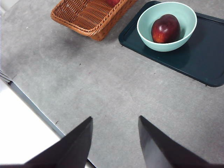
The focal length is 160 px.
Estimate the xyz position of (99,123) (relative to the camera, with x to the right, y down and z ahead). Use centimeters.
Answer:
(-3.3, 8.5, 33.7)

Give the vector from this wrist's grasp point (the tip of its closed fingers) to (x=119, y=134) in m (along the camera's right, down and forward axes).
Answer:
(0.008, 0.072, 0.193)

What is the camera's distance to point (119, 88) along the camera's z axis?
361 mm

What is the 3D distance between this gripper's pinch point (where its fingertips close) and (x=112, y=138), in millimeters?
209

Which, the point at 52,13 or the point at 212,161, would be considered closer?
the point at 212,161

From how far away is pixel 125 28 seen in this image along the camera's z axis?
17.01 inches

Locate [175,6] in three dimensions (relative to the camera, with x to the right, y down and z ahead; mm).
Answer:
(136, -174, 357)

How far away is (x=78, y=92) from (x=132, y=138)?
0.167 m

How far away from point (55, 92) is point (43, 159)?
356mm

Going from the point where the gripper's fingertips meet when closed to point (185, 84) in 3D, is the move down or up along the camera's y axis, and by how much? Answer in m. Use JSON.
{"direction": "up", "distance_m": 0.027}

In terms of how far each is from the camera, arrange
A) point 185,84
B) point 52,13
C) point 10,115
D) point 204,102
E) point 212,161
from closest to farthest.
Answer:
point 212,161
point 204,102
point 185,84
point 10,115
point 52,13

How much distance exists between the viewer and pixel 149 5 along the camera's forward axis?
1.463ft

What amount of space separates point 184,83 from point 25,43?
505 millimetres

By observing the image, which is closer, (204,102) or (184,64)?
(204,102)

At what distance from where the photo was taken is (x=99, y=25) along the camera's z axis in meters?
0.380

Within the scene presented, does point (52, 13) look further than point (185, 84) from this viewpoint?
Yes

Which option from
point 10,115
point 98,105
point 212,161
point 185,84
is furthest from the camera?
point 10,115

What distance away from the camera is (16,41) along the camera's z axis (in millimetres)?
544

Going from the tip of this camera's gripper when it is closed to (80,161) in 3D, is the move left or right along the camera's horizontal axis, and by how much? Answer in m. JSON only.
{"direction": "left", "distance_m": 0.021}

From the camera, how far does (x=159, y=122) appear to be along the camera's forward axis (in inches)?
12.06

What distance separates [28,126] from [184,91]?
1.189 ft

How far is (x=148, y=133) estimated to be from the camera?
0.304ft

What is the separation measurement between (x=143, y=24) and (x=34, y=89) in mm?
326

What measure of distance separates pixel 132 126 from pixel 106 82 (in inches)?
4.78

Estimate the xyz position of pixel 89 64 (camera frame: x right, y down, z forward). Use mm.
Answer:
(-66, -50, 415)

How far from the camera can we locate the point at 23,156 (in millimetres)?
347

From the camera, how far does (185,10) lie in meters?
0.344
